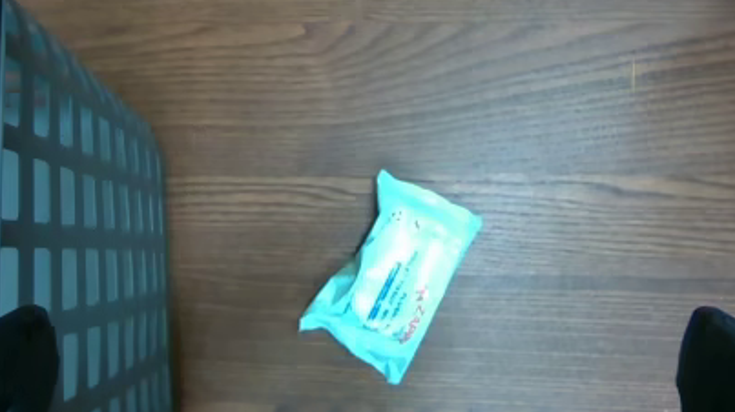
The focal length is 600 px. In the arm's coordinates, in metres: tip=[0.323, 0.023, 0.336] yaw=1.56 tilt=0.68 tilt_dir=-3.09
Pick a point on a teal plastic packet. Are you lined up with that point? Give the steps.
Teal plastic packet: pixel (374, 305)
Going straight down, the gripper lands at: (376, 283)
Gap right in the picture ≈ -0.002 m
Gap up in the picture ≈ -0.014 m
Picture right, in the arm's axes = (cos(yaw), sin(yaw)) = (cos(1.56), sin(1.56)) = (0.011, 1.000)
Picture up, in the arm's axes = (-sin(yaw), cos(yaw)) = (-1.000, 0.011)
Move = gap right × picture right + gap up × picture up = -0.002 × (0.011, 1.000) + (-0.014) × (-1.000, 0.011) = (0.014, -0.002) m
New position = tip + move = (0.323, 0.023) + (0.014, -0.002) = (0.337, 0.021) m
Distance to move = √(0.014² + (-0.002)²) = 0.014 m
Lined up (within 0.02 m)? 0.014 < 0.02, so yes
